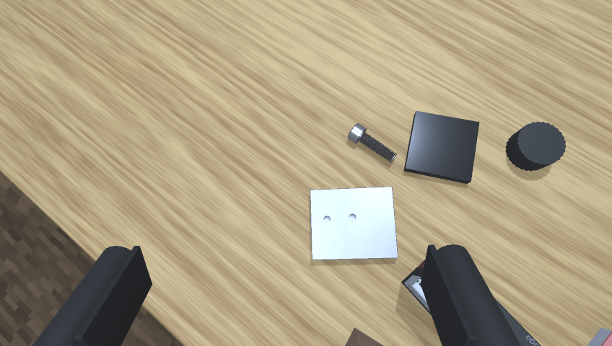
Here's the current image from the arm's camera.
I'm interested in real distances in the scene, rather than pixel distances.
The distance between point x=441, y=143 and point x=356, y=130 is 0.07 m.
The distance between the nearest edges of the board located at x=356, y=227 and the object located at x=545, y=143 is 0.10 m.
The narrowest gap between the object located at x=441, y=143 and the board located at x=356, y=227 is 0.02 m.
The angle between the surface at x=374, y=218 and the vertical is 90 degrees.
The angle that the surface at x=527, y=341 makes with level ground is 0 degrees.
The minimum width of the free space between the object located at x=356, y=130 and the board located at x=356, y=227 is 0.02 m.
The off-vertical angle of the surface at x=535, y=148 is 90 degrees.
